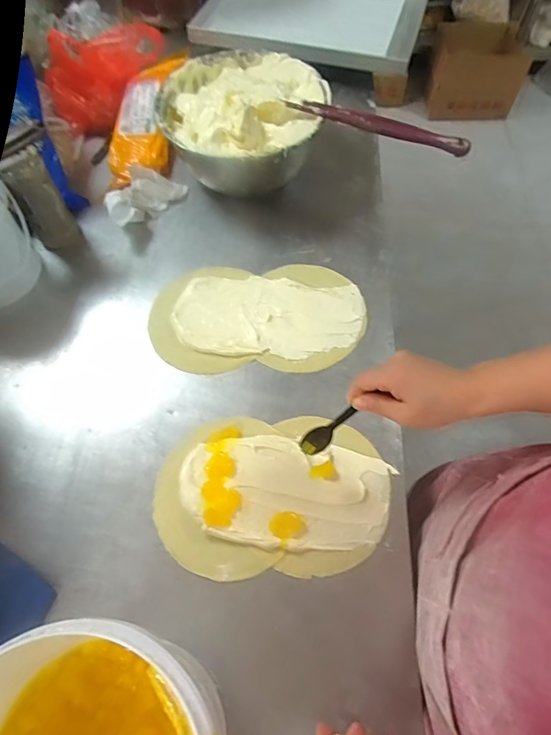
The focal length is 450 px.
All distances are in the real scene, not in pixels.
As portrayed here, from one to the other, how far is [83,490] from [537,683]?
456 mm

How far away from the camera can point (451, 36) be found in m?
1.597

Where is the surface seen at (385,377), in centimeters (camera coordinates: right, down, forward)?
(10.3, 0.9, 41.9)

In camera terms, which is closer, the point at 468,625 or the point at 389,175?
the point at 468,625

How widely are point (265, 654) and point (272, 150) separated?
610 millimetres

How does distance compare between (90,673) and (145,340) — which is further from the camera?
(145,340)

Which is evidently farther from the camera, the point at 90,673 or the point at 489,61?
the point at 489,61

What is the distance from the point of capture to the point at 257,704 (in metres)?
0.418

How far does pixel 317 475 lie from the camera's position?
1.702 ft

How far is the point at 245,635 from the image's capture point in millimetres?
448

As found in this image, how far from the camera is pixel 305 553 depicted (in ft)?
1.576

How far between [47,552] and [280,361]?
34.6 centimetres

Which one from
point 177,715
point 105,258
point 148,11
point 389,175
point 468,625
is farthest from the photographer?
point 389,175

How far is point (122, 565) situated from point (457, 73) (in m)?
1.967

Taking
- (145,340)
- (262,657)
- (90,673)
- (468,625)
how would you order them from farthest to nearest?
(145,340)
(262,657)
(90,673)
(468,625)

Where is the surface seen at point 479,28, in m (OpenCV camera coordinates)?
(0.756, -1.258, 1.654)

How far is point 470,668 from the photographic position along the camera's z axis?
314 millimetres

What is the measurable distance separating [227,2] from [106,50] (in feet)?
1.058

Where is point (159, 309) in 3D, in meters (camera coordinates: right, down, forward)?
(-0.165, -0.083, 0.631)

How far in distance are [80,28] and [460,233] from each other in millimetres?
1334

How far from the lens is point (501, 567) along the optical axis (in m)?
0.313

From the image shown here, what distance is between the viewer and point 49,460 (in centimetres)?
53.3

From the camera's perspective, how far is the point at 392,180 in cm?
161.9
